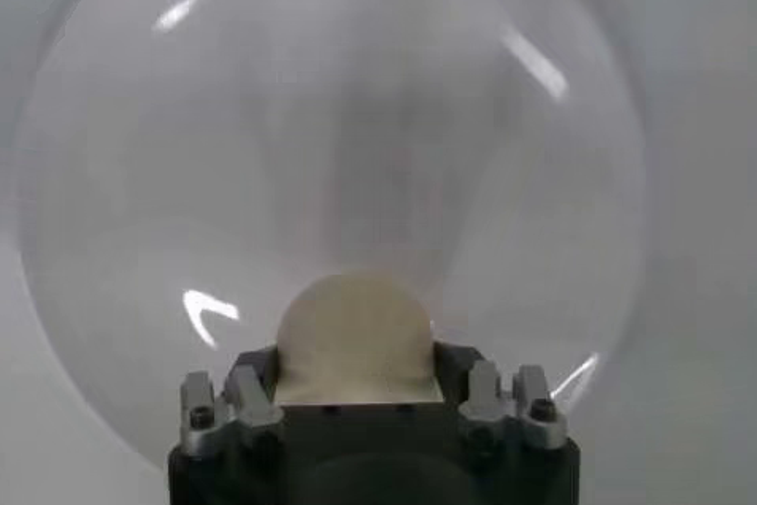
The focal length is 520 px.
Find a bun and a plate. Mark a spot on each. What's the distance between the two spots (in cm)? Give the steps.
Bun: pixel (356, 340), depth ≈ 22.6 cm
Plate: pixel (153, 185), depth ≈ 26.2 cm
Offset in the image plane ≈ 12.4 cm
Depth offset = 26.2 - 22.6 = 3.6 cm
Distance = √(offset in the image plane² + depth offset²) = √(12.4² + 3.6²) = 12.9 cm
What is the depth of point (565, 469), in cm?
14.2
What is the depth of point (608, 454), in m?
0.29
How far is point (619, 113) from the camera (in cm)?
26.3
